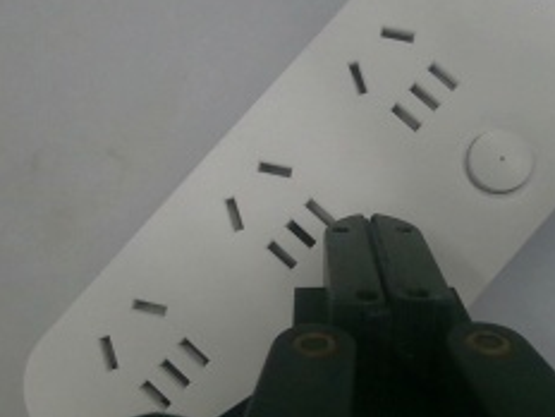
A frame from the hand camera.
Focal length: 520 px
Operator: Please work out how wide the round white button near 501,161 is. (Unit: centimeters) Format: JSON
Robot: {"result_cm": 1.4}
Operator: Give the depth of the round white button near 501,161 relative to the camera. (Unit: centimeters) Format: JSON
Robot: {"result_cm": 11.6}
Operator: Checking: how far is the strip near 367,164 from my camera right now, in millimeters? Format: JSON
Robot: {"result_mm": 118}
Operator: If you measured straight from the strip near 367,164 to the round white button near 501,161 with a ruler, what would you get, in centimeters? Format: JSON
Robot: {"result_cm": 3.0}
